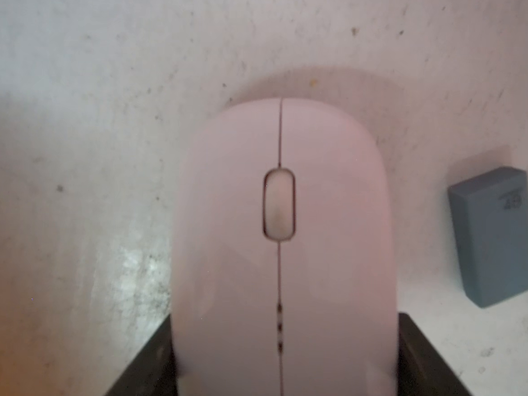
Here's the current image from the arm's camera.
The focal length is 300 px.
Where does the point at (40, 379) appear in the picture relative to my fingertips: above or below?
Below.
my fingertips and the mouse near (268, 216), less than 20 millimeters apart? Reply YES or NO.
NO.
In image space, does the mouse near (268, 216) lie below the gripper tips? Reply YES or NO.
NO.
